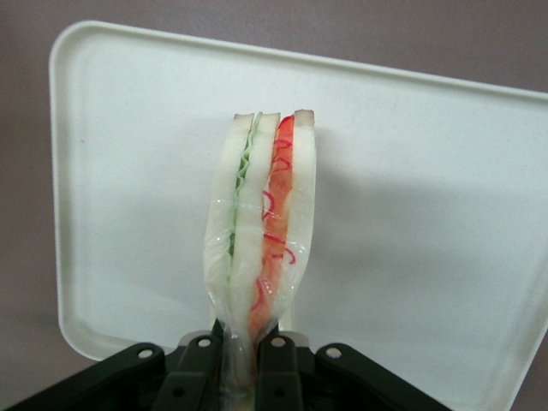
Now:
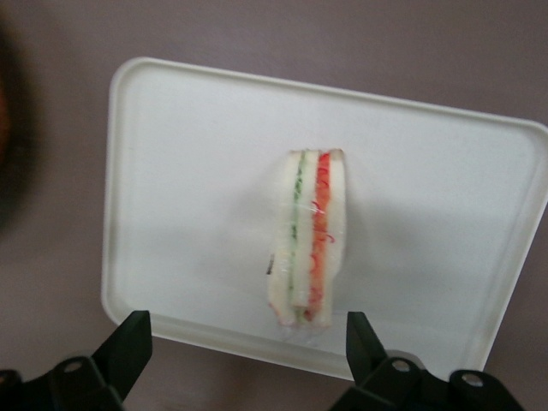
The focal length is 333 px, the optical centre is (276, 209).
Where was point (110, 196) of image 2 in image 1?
[60, 201]
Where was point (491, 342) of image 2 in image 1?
[526, 365]
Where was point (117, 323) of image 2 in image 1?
[79, 352]
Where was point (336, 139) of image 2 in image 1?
[342, 126]
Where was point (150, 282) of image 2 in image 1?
[117, 304]
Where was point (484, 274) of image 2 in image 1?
[519, 286]
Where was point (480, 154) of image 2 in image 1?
[522, 142]
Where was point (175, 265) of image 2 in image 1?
[147, 282]
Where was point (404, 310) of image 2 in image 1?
[423, 329]
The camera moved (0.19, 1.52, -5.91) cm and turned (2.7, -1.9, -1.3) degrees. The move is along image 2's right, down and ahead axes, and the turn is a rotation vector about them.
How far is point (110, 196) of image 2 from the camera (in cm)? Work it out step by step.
Match in image 1: (60, 201)
Lens distortion: small
Without the rotation = (60, 201) rotated by (-2.7, 1.9, 1.3) degrees = (75, 212)
Shift in x = 75 − 110 = -35 px
Pixels from centre = 75 − 276 = -201 px
Depth = (focal length × move right − pixels from centre × move ahead) / shift = (333 × 0.19 − (-201) × (-5.91)) / (-35) = (63.27 − 1187.91) / (-35) = -1124.64 / (-35) = 32.1 cm
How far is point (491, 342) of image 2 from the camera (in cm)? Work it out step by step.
Match in image 1: (526, 365)
Lens distortion: small
Without the rotation = (526, 365) rotated by (-2.7, 1.9, 1.3) degrees = (546, 395)
Shift in x = 546 − 491 = 55 px
Pixels from centre = 546 − 276 = 270 px
Depth = (focal length × move right − pixels from centre × move ahead) / shift = (333 × 0.19 − 270 × (-5.91)) / 55 = (63.27 − (-1595.7)) / 55 = 1658.97 / 55 = 30.2 cm
